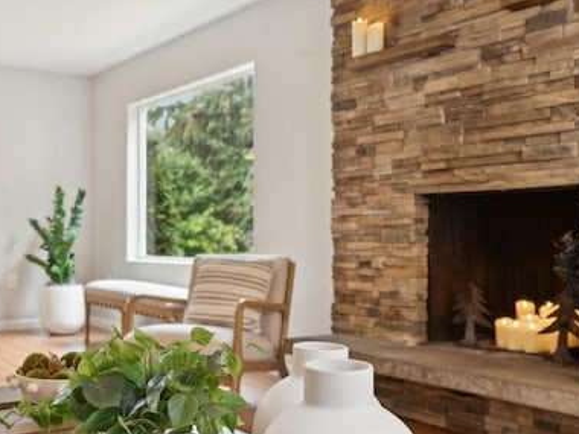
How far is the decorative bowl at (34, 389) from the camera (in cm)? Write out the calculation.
Edge pixels: (7, 379), (67, 386)
Physical size ~ 14.4 cm
Apparent size = sqrt((67 - 7)**2 + (386 - 379)**2) = 60 px
Focal length ~ 700 px
Depth = focal length * physical size / apparent size = 700 * 14.4 / 60 = 168.0 cm
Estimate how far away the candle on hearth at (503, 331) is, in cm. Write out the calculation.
Edge pixels: (504, 316), (501, 348)
Physical size ~ 14.4 cm
Apparent size = sqrt((504 - 501)**2 + (348 - 316)**2) = 32 px
Depth = focal length * physical size / apparent size = 700 * 14.4 / 32 = 315.0 cm
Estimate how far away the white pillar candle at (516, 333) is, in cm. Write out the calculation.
Edge pixels: (516, 319), (516, 351)
Physical size ~ 13.8 cm
Apparent size = 351 - 319 = 32 px
Depth = focal length * physical size / apparent size = 700 * 13.8 / 32 = 301.9 cm
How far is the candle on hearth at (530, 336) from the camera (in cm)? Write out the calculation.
Edge pixels: (531, 319), (531, 353)
Physical size ~ 14.5 cm
Apparent size = 353 - 319 = 34 px
Depth = focal length * physical size / apparent size = 700 * 14.5 / 34 = 298.5 cm
